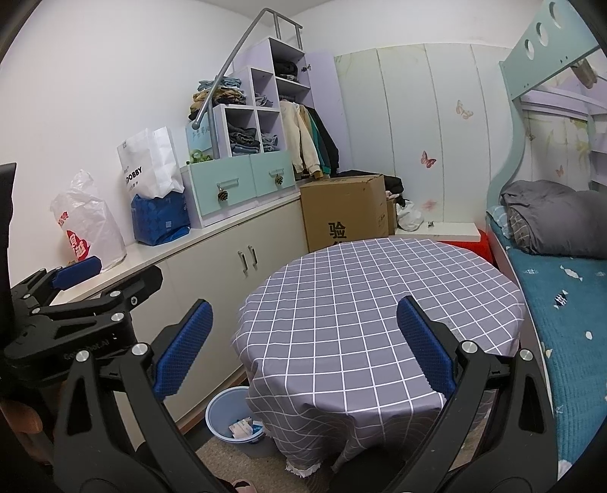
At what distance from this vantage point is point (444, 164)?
150.9 centimetres

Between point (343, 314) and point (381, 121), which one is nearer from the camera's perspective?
point (343, 314)

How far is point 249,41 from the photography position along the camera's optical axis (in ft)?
4.708

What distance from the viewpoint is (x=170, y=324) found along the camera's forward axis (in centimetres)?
73.6

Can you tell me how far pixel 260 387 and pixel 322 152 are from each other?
149.8 centimetres

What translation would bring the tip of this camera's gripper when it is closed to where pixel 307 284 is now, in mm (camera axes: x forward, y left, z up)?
(397, -5, -81)

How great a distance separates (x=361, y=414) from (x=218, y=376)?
978 millimetres

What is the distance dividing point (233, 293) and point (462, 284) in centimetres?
91.9

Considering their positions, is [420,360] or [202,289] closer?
[420,360]

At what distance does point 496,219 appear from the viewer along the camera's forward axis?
1254 millimetres

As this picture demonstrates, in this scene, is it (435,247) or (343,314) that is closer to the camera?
(343,314)

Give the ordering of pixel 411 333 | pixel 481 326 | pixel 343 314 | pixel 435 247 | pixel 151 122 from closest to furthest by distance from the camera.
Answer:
1. pixel 411 333
2. pixel 481 326
3. pixel 343 314
4. pixel 435 247
5. pixel 151 122

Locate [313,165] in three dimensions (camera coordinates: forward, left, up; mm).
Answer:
(1507, -58, 451)

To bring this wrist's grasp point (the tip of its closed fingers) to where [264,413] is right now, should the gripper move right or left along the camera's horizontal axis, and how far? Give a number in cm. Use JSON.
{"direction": "left", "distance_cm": 7.2}

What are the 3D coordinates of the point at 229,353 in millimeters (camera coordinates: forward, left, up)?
(986, 364, -580)

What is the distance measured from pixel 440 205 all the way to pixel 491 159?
0.593 m

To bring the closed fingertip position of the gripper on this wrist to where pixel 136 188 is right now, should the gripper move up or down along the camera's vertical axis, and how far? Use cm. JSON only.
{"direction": "up", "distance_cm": 23.4}

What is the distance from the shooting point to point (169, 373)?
0.201 ft

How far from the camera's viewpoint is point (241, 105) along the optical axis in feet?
3.747

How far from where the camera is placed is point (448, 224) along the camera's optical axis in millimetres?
1580

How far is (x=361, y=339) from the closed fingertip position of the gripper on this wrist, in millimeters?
255

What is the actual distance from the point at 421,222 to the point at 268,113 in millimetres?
1380

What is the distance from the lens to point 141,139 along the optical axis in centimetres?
76.6

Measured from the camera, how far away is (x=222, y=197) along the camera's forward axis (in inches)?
41.43

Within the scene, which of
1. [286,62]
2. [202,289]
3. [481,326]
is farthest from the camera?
[286,62]

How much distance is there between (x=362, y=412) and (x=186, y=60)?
180.1 cm

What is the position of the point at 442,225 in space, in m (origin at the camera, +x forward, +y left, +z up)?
(1.585, -1.066, 0.066)
